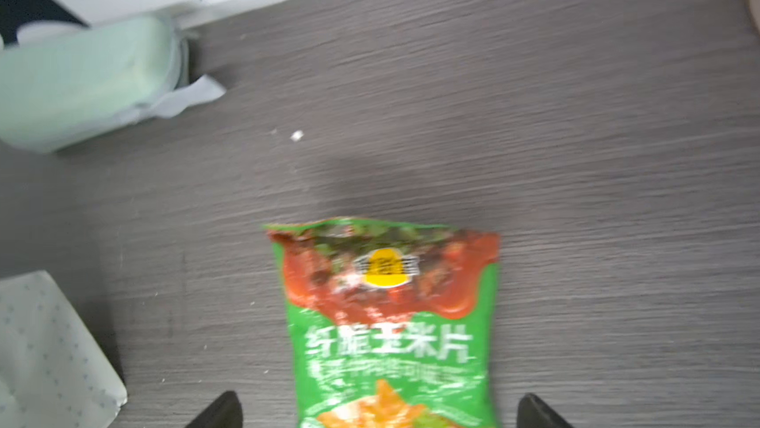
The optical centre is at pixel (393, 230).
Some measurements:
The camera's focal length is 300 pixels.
In the camera frame (x right, y down, z forward), what are the coordinates of the green snack packet if the origin is placed at the point where the gripper's fingertips meet? Use meters. -> (0.007, 0.000, 0.065)
